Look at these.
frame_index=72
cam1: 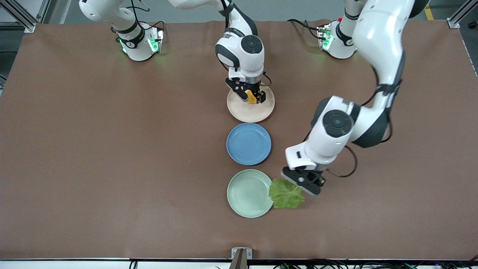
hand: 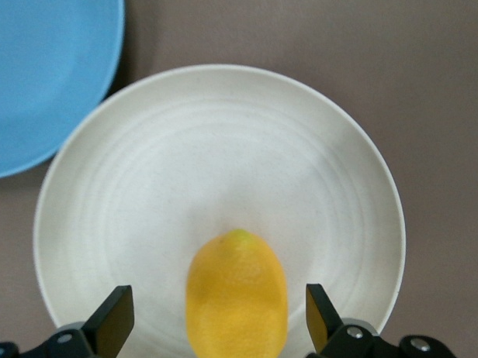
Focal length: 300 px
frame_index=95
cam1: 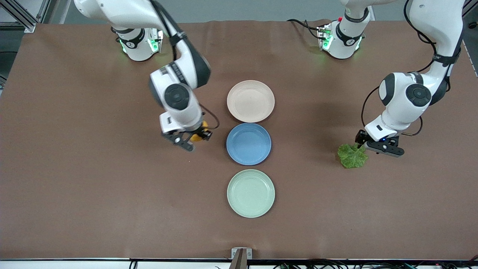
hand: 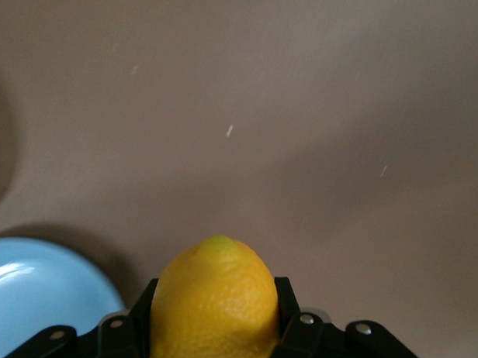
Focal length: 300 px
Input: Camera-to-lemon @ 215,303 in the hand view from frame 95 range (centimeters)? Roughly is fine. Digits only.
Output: 12
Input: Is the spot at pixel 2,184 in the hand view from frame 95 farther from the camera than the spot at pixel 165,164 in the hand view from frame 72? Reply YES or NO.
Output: YES
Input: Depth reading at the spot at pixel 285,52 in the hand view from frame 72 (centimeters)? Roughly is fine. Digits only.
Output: 19
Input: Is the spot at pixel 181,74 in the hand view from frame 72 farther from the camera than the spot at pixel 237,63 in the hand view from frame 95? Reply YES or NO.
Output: NO
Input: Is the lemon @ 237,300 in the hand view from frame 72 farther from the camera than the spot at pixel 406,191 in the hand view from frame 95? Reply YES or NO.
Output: NO
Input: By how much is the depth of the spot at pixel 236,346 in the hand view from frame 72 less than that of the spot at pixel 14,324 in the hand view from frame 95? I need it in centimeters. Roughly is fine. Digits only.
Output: 12
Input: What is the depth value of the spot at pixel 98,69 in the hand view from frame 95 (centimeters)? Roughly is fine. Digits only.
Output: 26
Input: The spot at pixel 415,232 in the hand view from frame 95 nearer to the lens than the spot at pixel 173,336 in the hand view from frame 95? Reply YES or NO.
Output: NO
